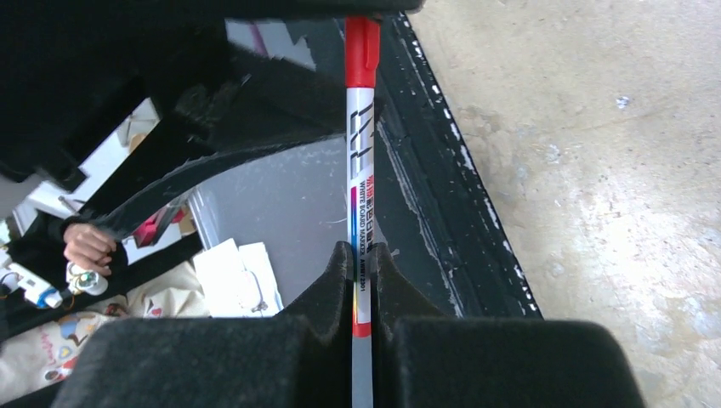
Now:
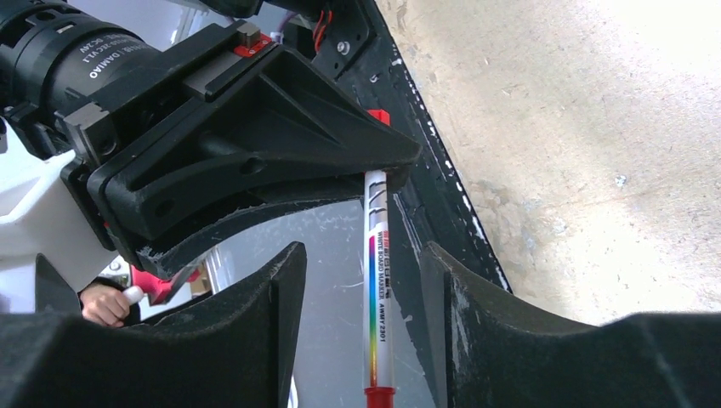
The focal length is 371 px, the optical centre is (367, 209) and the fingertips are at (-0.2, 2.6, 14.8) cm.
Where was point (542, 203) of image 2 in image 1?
[535, 129]
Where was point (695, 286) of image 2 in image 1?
[689, 213]
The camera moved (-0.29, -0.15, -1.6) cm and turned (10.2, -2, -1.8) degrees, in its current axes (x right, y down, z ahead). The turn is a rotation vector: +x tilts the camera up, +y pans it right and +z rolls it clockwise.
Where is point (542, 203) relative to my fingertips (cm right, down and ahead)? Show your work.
Match in image 1: (535, 129)
Lens distortion: small
Without the rotation = (535, 129) rotated by (-10.2, 2, 1.8) degrees = (549, 201)
Parallax in x = 549 - 542 = 7 px, too small to triangulate
Depth: about 25.2 cm
Right of the camera = (x - centre x) * depth / focal length = (542 - 367) * 25.2 / 371 = 11.9 cm
Down from the camera = (y - centre y) * depth / focal length = (203 - 209) * 25.2 / 371 = -0.4 cm
From the fingertips = (right, down, depth) - fingertips = (11.9, -0.4, 25.2) - (-0.2, 2.6, 14.8) = (12.1, -3.0, 10.4) cm
Would the fingertips close on that exact spot? no
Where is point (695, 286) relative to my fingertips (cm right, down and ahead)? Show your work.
Match in image 1: (689, 213)
Lens distortion: small
Without the rotation = (689, 213) rotated by (-10.2, 2, 1.8) degrees = (718, 292)
Parallax in x = 718 - 695 = 23 px
Pixels from centre = 718 - 367 = 351 px
Depth = (focal length * move right - pixels from centre * move ahead) / parallax = (371 * (-0.29) - 351 * (-1.6)) / 23 = (-107.59 - (-561.6)) / 23 = 454.01 / 23 = 19.7 cm
Right of the camera: about 17.7 cm
Down from the camera: about 4.2 cm
From the fingertips = (right, down, depth) - fingertips = (17.7, 4.2, 19.7) - (-0.2, 2.6, 14.8) = (17.9, 1.6, 4.9) cm
Would the fingertips close on that exact spot? no
